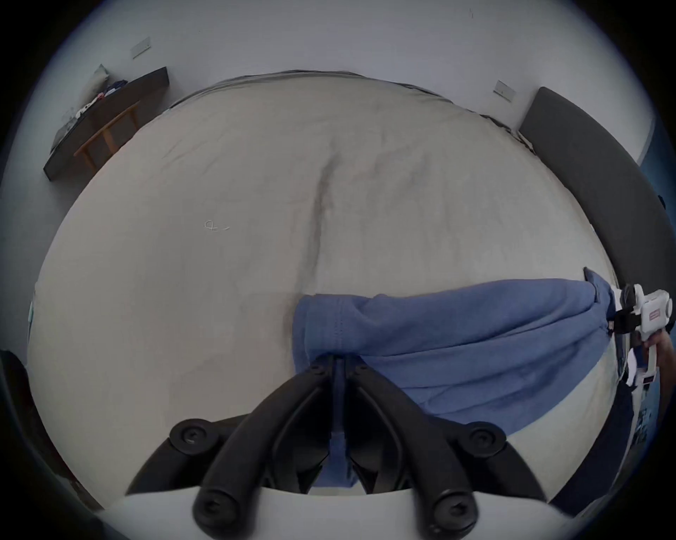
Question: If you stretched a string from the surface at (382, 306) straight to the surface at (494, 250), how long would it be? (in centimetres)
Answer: It comes to 17.0cm.

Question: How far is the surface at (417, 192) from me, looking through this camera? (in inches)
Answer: Looks like 8.2in.

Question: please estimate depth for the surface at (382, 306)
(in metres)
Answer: Depth: 0.127m.

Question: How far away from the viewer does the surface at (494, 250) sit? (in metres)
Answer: The camera is 0.185m from the surface at (494, 250).

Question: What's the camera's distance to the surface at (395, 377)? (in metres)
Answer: 0.112m from the camera.

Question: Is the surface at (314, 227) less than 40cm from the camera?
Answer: yes

